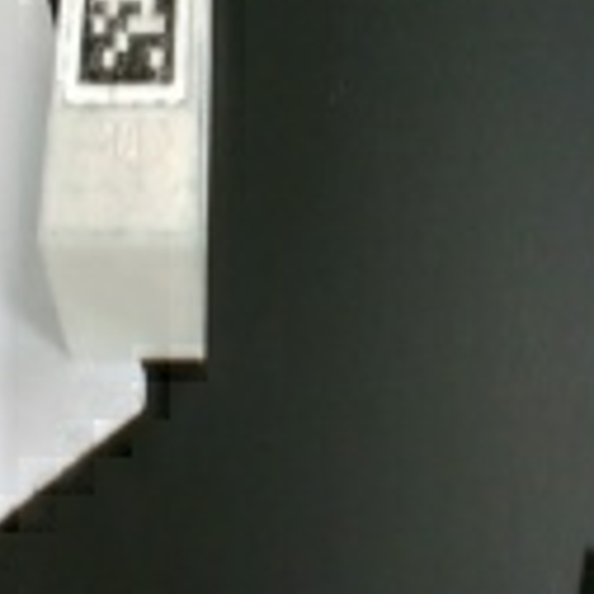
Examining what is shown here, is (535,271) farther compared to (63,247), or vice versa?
(535,271)

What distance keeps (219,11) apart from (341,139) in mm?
37

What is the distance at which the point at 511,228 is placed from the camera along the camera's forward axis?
0.17 meters

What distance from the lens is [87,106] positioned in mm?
142

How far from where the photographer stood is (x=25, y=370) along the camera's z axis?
0.520 ft

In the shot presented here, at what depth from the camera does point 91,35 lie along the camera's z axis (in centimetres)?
14.7

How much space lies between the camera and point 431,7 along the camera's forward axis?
191mm

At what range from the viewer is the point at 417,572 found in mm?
153

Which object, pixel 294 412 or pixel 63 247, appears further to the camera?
pixel 294 412

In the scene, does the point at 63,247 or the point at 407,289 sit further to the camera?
the point at 407,289

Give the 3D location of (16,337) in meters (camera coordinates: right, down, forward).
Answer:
(-0.062, 0.005, 0.160)

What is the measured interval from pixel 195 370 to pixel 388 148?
5.5 centimetres

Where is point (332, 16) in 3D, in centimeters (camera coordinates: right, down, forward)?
(0.9, -4.0, 18.9)

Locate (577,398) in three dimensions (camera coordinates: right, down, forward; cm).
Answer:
(5.8, 1.2, 16.5)

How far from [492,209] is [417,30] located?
0.106 feet

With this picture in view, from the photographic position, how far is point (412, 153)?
179mm

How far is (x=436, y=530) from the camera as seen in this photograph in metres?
0.16

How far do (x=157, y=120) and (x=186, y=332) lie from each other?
27 millimetres

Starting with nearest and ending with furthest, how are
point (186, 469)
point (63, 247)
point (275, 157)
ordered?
1. point (63, 247)
2. point (186, 469)
3. point (275, 157)

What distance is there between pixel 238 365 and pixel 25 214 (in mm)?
54

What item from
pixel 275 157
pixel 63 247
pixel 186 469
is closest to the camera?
pixel 63 247

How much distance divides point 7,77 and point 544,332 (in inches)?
5.12

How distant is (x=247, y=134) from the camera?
17.8 cm
